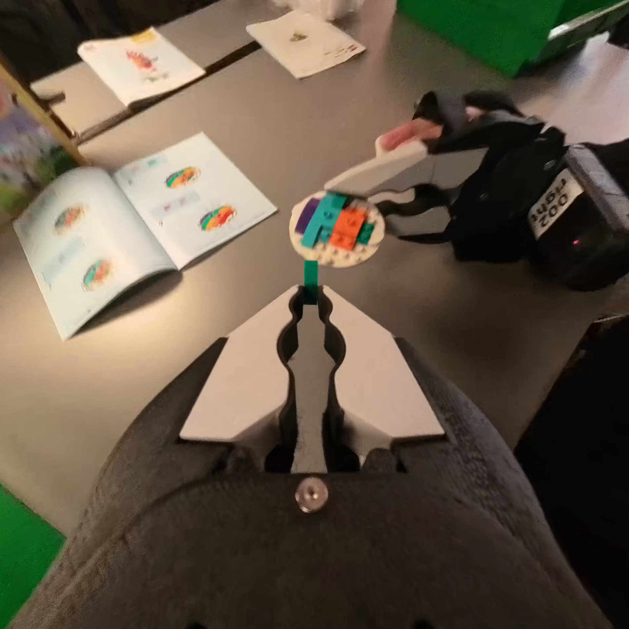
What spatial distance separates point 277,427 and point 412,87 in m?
0.505

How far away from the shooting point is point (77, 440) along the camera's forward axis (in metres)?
0.212

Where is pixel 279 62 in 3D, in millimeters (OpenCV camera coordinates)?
(-55, -393, 412)

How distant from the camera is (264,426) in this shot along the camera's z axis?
0.067 m

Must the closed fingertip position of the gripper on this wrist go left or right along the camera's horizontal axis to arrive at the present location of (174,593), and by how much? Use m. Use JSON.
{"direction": "left", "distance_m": 0.021}

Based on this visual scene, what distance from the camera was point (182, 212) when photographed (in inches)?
11.68

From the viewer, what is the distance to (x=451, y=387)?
0.253ft

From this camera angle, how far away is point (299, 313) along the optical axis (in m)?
0.123

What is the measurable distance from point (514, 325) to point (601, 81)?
1.470 feet

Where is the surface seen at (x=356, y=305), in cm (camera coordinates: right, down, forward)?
(4.1, -0.9, 25.6)

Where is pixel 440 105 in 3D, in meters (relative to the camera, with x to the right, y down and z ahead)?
(0.080, -0.133, 0.167)

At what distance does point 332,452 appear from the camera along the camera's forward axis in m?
0.208

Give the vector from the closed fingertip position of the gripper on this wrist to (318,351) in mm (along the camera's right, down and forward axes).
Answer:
(3, 49, 87)

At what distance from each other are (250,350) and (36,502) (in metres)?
0.248

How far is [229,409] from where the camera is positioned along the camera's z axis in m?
0.070

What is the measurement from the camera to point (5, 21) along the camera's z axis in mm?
1632

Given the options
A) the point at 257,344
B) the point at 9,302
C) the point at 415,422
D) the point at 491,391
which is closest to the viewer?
the point at 415,422

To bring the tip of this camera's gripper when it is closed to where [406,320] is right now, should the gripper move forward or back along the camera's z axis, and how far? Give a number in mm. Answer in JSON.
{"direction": "forward", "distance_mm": 97}

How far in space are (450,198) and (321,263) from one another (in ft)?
0.395

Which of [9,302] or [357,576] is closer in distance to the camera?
[357,576]

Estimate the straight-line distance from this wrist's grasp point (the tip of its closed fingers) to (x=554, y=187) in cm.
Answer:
18.8

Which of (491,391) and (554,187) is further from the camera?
(491,391)

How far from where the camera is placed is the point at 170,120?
1.182 ft

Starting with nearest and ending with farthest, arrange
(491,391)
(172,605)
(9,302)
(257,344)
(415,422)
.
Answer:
(172,605)
(415,422)
(257,344)
(491,391)
(9,302)

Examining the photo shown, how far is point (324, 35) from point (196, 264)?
460mm

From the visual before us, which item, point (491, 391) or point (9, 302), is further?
point (9, 302)

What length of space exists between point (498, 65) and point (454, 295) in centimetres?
40.3
